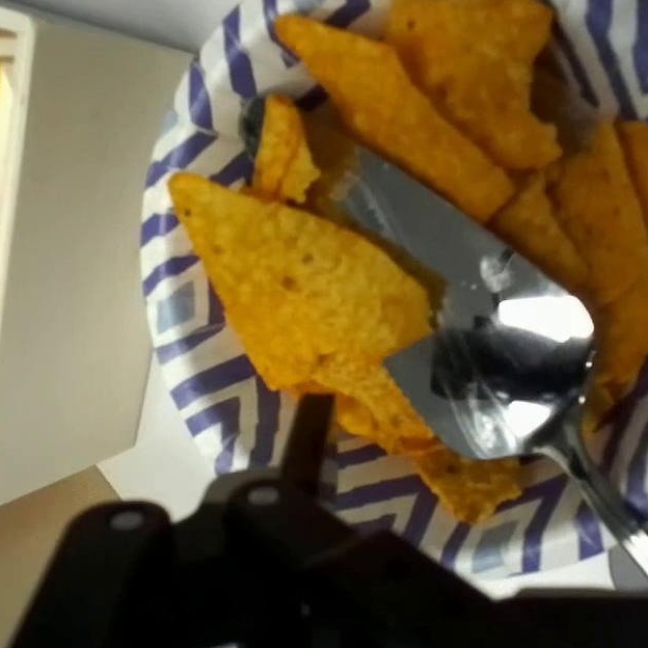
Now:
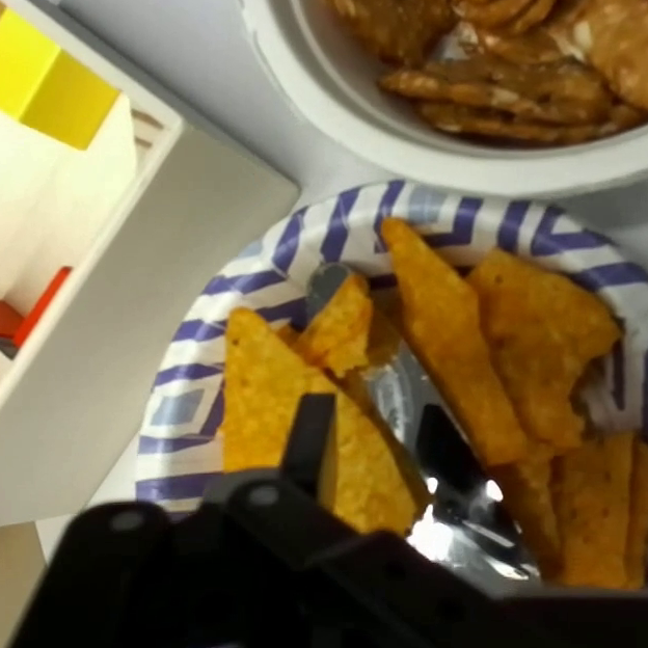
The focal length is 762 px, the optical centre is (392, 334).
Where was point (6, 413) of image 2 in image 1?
[4, 371]
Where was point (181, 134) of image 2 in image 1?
[36, 33]
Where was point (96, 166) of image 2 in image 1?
[4, 115]
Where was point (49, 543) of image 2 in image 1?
[119, 484]
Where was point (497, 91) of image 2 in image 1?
out of view
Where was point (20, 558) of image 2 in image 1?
hidden
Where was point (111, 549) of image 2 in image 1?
on the gripper
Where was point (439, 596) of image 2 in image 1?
on the gripper
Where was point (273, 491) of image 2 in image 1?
on the gripper
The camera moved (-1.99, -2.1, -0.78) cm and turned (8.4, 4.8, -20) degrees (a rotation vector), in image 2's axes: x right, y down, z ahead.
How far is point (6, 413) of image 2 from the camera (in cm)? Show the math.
In image 1: (4, 371)
Lens distortion: small
Corrected for the turn = (4, 371) rotated by (-8.4, -4.8, 20) degrees = (-89, 332)
Parallax in x = -89 - 6 = -95 px
Pixels from centre = -89 - 392 = -481 px
Depth = (focal length * move right - pixels from centre * move ahead) / parallax = (762 * (-1.99) - (-481) * (-0.78)) / (-95) = (-1516.38 - 375.18) / (-95) = -1891.56 / (-95) = 19.9 cm
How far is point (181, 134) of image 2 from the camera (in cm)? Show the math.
In image 1: (36, 33)
Lens distortion: small
Corrected for the turn = (36, 33) rotated by (-8.4, -4.8, 20) degrees = (84, 35)
Parallax in y = 35 - 134 = -99 px
Pixels from centre = 35 - 334 = -299 px
Depth = (focal length * move down - pixels from centre * move ahead) / parallax = (762 * (-2.1) - (-299) * (-0.78)) / (-99) = (-1600.2 - 233.22) / (-99) = -1833.42 / (-99) = 18.5 cm
